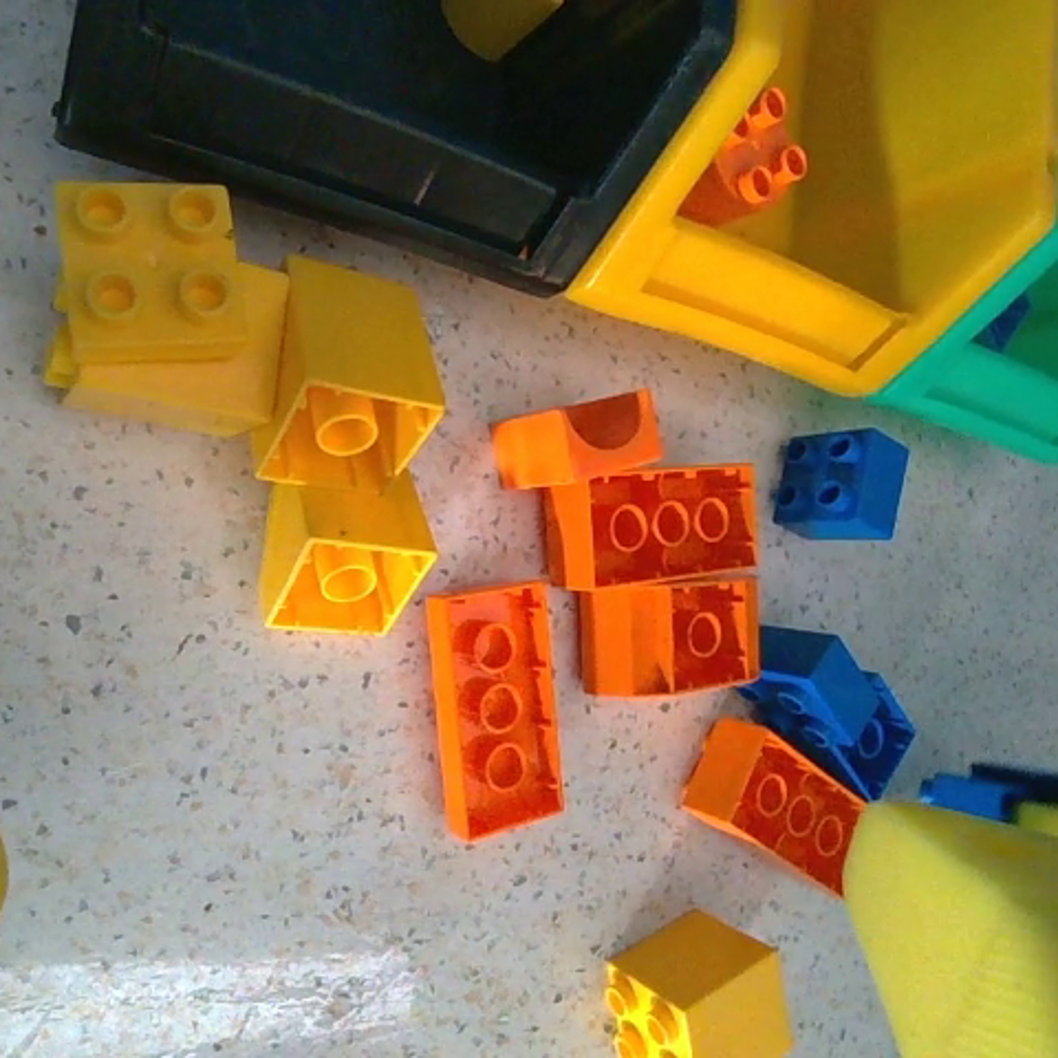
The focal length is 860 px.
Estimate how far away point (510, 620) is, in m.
0.230
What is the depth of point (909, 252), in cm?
25.3
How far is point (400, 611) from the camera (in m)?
0.225
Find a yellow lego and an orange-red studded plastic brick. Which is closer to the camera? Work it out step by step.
Yellow lego: at (358, 406), depth ≈ 18.0 cm
Orange-red studded plastic brick: at (490, 638), depth ≈ 22.8 cm
Comparison: 18.0 < 22.8
Closer to the camera: yellow lego
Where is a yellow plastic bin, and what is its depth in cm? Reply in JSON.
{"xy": [926, 100], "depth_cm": 25.4}
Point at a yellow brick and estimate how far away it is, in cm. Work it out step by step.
Position in the image: (349, 556)
Endpoints: (265, 554), (435, 554)
Size in pixels = 435 − 265 = 170 px
True size ≈ 3.9 cm
Distance from the camera = focal length × true size / size in pixels = 860 × 3.9 / 170 = 19.7 cm
